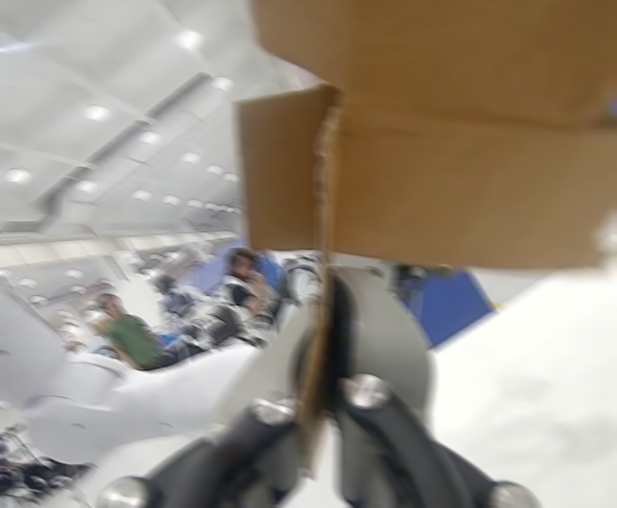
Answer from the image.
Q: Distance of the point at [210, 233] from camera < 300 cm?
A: No.
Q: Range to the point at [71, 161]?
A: Approx. 533 cm.
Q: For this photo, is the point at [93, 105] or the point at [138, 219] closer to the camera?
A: The point at [93, 105].
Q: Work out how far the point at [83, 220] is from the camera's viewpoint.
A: Approx. 602 cm.
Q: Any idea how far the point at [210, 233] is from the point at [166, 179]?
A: Approx. 125 cm.
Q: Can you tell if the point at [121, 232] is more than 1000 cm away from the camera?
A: No.
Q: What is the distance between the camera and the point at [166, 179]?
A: Approx. 619 cm.
